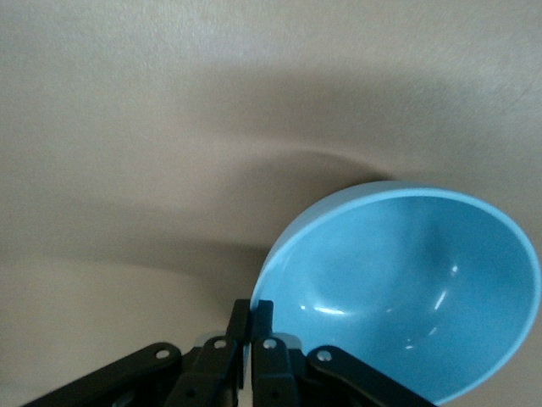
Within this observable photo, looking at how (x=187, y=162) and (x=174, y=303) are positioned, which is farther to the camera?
(x=174, y=303)

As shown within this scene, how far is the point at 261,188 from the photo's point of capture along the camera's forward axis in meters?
0.19

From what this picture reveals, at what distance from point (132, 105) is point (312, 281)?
0.452ft

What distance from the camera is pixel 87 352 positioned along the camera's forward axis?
238 mm

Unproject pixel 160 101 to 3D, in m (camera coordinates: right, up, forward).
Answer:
(-0.058, 0.054, 0.168)

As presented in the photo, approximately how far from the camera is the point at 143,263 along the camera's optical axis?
207mm

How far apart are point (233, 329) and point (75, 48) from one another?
0.499 ft

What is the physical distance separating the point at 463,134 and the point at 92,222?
0.709 ft

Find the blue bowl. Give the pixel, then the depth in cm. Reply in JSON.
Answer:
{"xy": [406, 288], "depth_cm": 18.8}

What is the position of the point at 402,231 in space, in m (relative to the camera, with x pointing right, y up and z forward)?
(0.070, -0.013, 0.178)

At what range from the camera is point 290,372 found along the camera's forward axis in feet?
0.32

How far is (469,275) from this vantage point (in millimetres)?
164

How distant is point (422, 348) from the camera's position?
0.575 feet

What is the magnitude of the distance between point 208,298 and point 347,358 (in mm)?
128

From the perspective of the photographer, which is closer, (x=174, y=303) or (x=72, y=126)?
(x=72, y=126)

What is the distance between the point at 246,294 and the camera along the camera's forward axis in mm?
215

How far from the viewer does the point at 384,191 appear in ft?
0.41

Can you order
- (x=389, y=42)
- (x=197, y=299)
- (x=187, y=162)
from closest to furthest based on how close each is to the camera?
(x=389, y=42), (x=187, y=162), (x=197, y=299)
